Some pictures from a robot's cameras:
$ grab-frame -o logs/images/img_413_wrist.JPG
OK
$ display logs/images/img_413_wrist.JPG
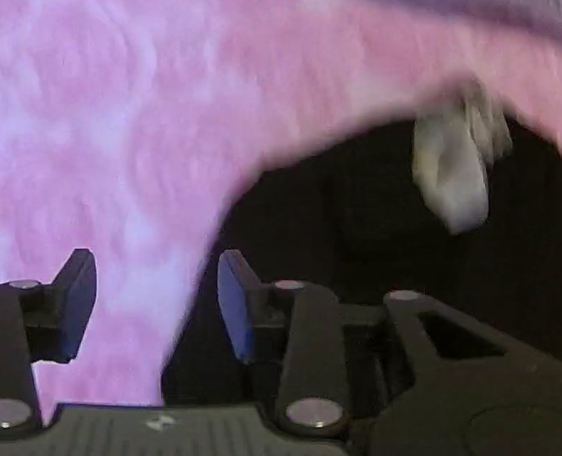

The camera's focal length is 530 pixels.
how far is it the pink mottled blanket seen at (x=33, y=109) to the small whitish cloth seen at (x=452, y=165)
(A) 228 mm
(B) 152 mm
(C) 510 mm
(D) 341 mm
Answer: (D)
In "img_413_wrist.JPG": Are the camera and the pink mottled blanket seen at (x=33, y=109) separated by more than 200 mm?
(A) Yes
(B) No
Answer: (A)
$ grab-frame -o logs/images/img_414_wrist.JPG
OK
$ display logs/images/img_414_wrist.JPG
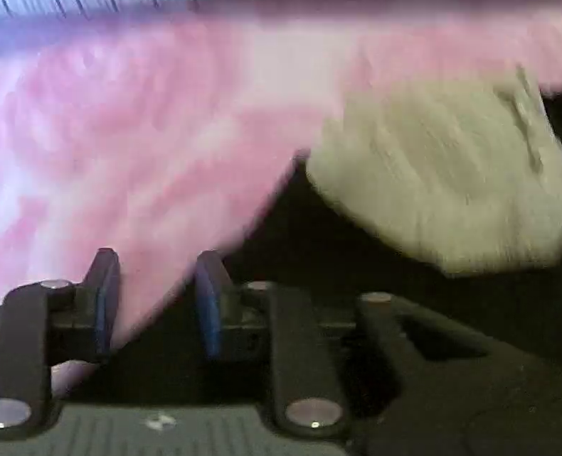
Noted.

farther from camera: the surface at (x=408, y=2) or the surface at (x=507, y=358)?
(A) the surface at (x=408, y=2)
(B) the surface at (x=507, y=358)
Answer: (A)
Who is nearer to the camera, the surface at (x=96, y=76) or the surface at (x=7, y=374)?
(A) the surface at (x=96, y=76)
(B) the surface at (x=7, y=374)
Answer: (B)
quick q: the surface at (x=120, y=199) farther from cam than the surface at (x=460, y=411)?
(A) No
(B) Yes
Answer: (B)
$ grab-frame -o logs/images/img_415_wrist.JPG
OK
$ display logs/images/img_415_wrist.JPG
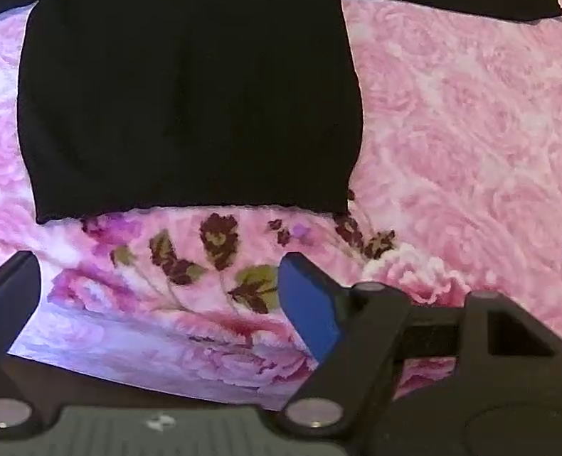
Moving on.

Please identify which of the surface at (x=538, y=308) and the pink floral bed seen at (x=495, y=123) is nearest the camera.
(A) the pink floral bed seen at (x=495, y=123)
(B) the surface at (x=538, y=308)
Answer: (B)
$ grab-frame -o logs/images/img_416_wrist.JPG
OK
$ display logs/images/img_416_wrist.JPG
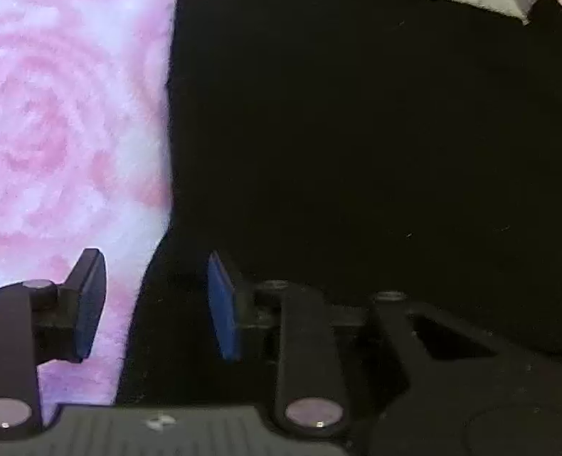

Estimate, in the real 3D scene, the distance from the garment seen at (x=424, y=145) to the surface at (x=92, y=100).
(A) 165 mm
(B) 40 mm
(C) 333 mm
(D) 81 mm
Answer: (A)
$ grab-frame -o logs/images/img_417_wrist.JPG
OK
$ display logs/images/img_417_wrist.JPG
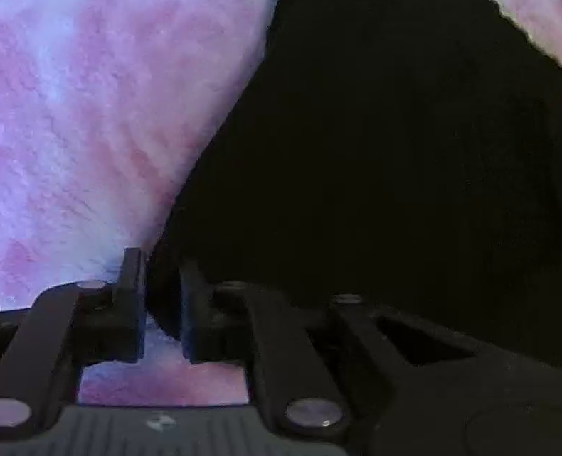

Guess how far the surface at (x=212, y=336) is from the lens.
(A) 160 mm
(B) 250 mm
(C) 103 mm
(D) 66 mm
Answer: (C)
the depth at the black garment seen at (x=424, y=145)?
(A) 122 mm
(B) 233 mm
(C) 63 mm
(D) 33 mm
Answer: (B)
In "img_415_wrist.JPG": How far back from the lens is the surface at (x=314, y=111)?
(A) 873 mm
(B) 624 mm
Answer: (B)
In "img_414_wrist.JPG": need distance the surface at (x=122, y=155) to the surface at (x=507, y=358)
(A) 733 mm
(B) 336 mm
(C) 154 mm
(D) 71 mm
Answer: (C)
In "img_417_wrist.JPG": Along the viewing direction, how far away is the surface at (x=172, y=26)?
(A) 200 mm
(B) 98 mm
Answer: (A)
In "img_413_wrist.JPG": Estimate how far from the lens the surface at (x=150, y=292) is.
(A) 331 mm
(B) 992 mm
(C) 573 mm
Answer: (A)
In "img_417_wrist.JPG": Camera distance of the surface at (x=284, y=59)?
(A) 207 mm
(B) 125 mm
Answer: (A)
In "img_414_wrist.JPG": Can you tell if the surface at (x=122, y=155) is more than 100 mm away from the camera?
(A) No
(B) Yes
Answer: (B)
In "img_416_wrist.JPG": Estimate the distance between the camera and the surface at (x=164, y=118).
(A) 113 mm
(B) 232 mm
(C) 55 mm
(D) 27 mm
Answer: (B)
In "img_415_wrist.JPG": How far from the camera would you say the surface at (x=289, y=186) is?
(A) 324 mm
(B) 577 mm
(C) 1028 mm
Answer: (B)
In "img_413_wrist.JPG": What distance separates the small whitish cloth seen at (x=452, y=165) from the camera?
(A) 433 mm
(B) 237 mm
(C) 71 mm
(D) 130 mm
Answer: (A)
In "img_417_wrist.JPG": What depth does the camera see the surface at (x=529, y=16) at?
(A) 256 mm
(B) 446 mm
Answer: (B)
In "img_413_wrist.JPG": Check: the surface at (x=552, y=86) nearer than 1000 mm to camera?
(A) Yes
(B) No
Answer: (A)
